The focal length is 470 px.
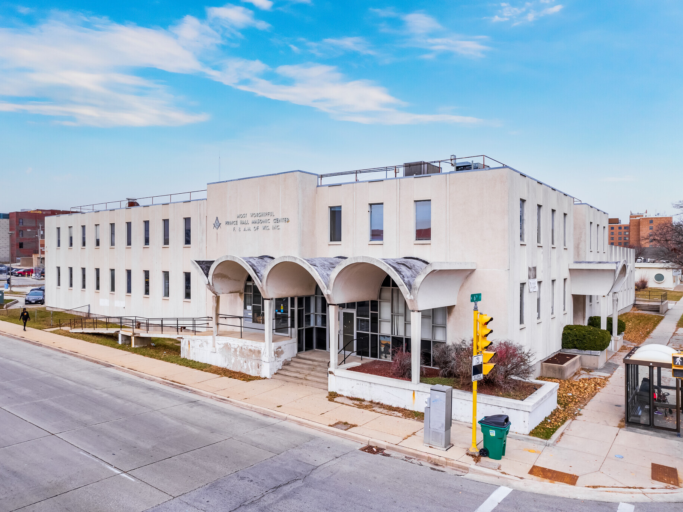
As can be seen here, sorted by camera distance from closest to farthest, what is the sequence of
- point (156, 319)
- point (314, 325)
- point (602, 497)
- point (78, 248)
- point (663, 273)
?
point (602, 497), point (314, 325), point (156, 319), point (78, 248), point (663, 273)

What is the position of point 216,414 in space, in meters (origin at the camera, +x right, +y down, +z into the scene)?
(-3.88, 4.91, 14.55)

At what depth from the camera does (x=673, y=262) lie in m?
43.5

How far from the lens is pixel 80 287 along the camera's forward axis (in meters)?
34.8

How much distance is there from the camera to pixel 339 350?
19518mm

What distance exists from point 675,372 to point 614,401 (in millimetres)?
4730

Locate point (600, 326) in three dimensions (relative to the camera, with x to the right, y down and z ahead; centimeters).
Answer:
(1328, 359, 2383)

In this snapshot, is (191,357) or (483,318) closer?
(483,318)

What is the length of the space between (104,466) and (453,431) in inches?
340

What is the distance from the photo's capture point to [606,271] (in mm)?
21612

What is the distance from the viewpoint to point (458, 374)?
1496cm

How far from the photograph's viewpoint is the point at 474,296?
11.6 metres

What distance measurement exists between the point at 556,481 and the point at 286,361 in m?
11.7

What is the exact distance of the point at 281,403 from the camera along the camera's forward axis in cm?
1531

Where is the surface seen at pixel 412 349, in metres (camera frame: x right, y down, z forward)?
(2.22, 2.93, 14.64)

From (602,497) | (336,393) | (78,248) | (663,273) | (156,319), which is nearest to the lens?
(602,497)

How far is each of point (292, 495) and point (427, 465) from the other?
3339 mm

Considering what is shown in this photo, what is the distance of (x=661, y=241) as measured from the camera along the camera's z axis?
4353 centimetres

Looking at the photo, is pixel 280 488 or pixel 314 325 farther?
pixel 314 325

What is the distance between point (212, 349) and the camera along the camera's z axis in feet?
68.0

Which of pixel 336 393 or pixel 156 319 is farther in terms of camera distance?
pixel 156 319

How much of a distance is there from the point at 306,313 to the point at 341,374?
5.41m

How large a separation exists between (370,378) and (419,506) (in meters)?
6.57
